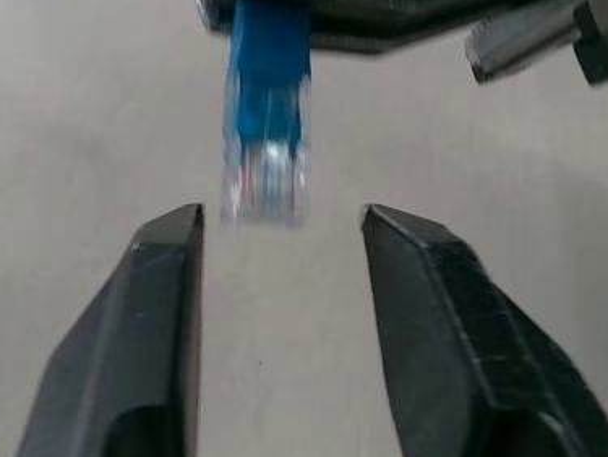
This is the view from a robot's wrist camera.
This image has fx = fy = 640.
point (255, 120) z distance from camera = 8.6 cm
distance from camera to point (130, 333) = 6.8 cm
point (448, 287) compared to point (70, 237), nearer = Point (448, 287)
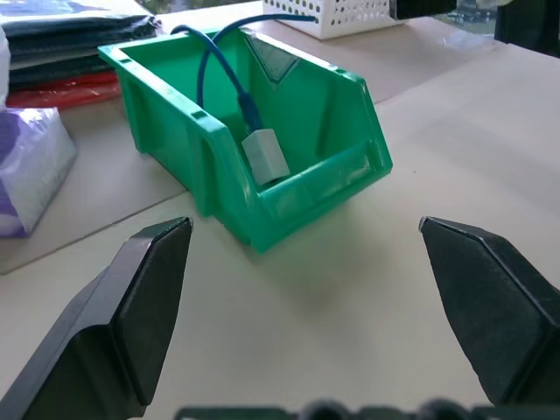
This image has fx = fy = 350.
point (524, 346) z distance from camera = 6.4 cm
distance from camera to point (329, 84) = 23.1 cm
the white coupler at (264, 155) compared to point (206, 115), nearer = Point (206, 115)
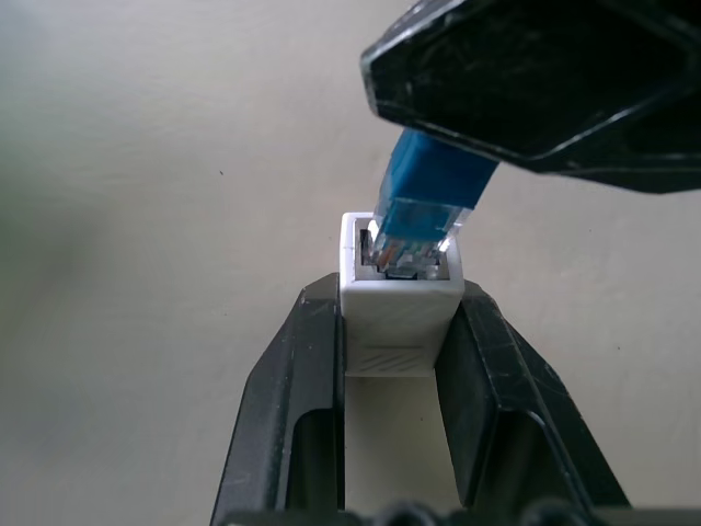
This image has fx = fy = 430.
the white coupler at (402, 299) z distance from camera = 7.6 cm
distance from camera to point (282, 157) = 12.3 cm
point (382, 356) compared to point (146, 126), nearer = Point (382, 356)
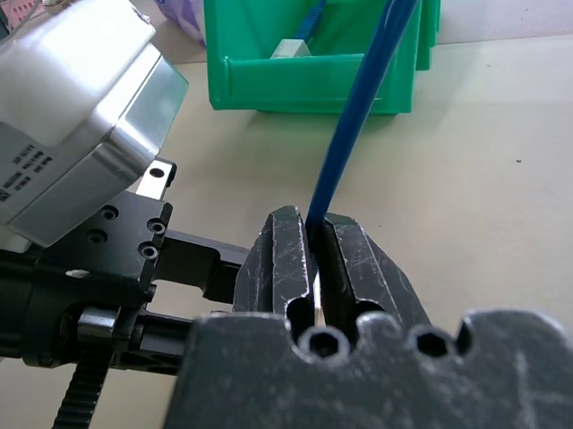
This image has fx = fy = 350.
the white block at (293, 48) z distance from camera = 21.8 cm
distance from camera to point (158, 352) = 10.4 cm
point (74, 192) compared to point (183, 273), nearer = Point (74, 192)
